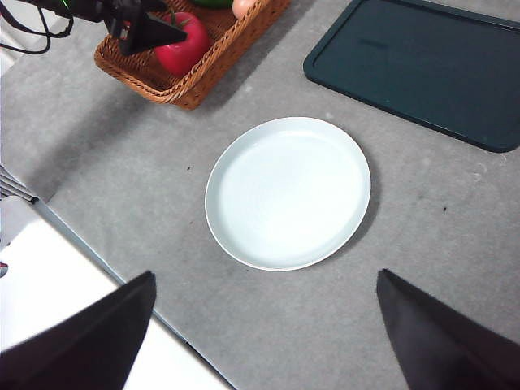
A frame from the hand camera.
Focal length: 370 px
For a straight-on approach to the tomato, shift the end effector 10.8 centimetres left and 7.5 centimetres up.
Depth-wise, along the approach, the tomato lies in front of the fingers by 40.6 centimetres.
